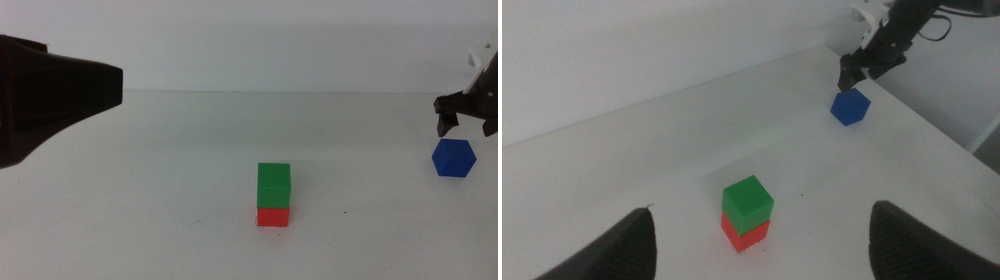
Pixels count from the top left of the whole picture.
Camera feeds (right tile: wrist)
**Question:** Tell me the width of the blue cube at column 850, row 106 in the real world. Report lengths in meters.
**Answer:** about 0.071 metres

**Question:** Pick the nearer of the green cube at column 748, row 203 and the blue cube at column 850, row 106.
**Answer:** the green cube

